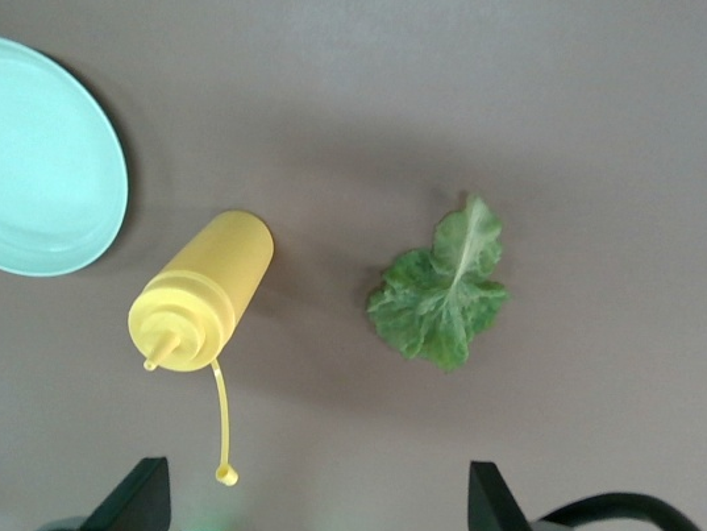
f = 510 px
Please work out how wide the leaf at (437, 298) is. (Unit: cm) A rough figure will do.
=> ~14 cm
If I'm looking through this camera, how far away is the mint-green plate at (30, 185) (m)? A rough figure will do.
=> ~0.45 m
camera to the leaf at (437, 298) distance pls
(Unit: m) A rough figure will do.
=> ~0.46 m
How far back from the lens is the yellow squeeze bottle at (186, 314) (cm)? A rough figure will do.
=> ~31 cm
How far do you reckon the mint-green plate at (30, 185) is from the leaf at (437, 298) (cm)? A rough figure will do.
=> ~38 cm
